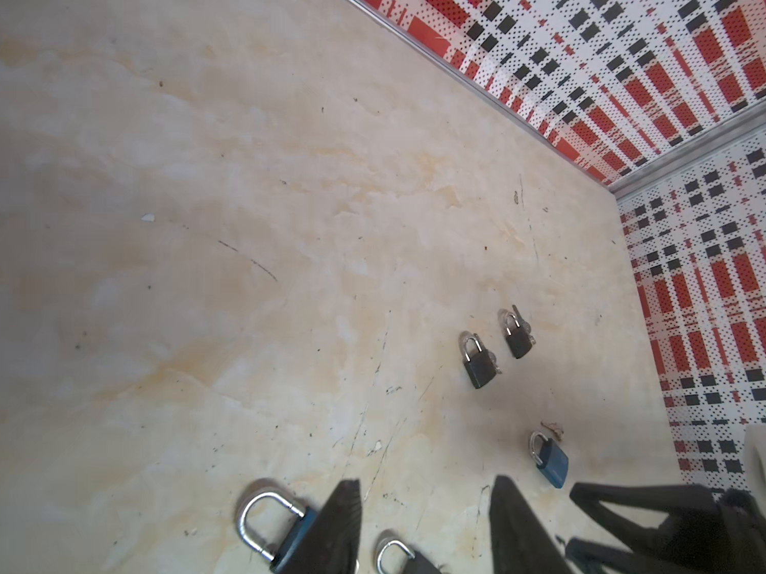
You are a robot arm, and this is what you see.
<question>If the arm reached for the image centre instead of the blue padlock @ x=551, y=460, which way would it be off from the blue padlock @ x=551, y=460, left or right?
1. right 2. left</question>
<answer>2. left</answer>
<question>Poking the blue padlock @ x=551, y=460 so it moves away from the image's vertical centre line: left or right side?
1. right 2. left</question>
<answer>2. left</answer>
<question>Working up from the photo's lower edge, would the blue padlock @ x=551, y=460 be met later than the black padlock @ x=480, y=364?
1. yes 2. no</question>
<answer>2. no</answer>
